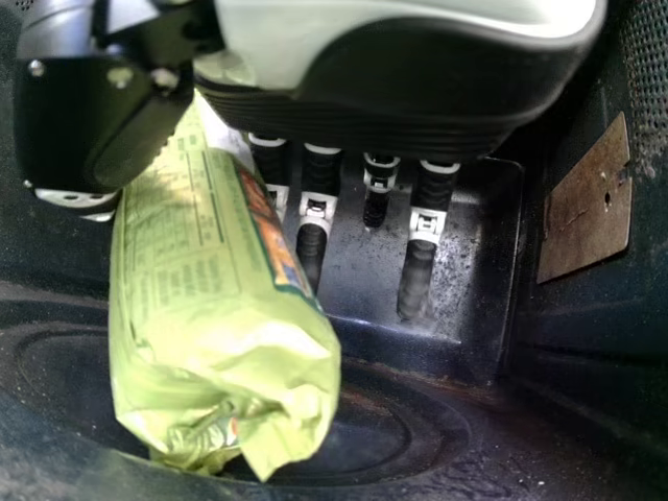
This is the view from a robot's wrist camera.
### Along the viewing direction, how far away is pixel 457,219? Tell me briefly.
The z-distance from the camera to pixel 457,219 is 32.2cm.

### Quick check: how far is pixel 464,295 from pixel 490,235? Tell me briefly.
The actual distance between pixel 464,295 and pixel 490,235 is close to 5.6cm.

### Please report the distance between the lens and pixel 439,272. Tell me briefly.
The z-distance from the camera to pixel 439,272 is 31.9cm.

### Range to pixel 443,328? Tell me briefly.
The camera is separated from pixel 443,328 by 31.2cm.

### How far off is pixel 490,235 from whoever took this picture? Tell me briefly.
The range from the camera to pixel 490,235 is 31.1cm.

